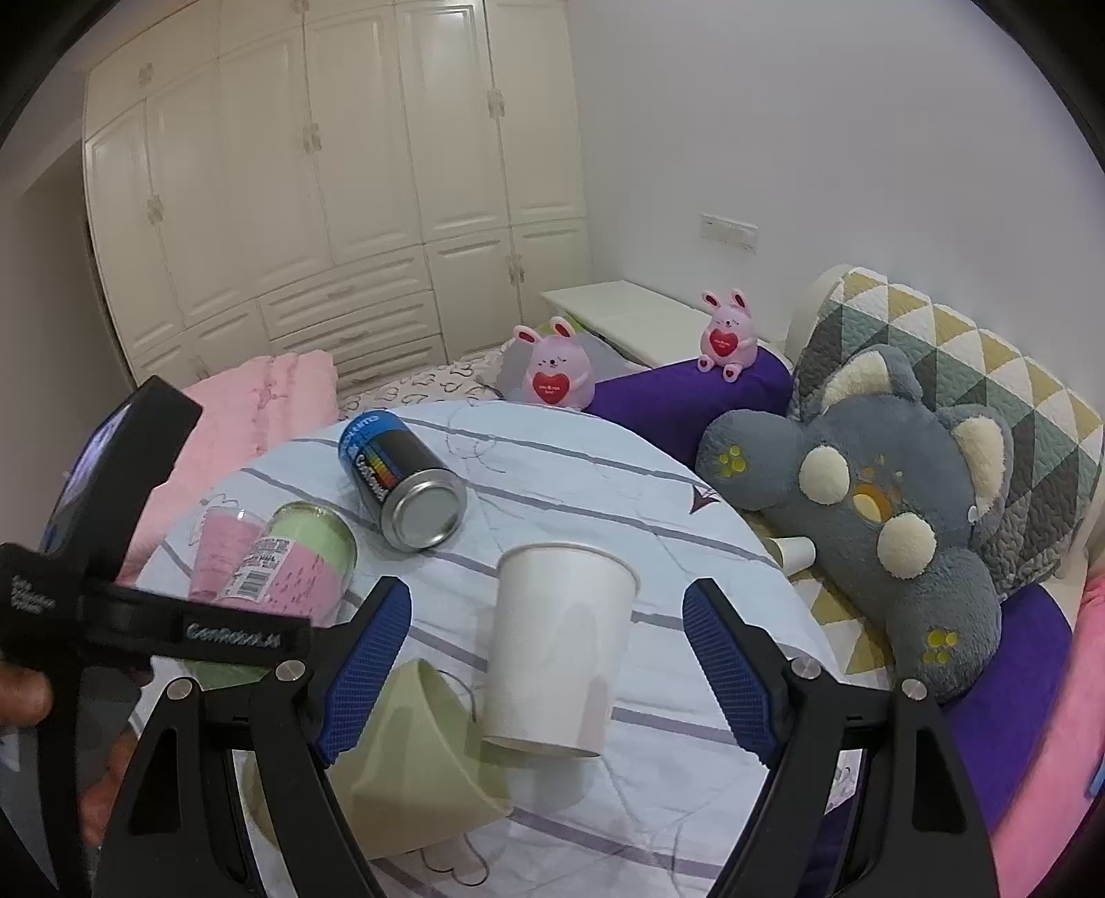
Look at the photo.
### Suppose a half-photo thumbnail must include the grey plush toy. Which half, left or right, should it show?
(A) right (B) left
A

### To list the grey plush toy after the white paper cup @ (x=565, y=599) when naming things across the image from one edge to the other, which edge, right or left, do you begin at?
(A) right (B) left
B

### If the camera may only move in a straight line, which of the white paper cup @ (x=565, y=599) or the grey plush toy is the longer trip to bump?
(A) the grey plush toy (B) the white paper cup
A

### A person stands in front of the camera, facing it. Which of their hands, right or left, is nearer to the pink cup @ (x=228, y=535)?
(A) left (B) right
B

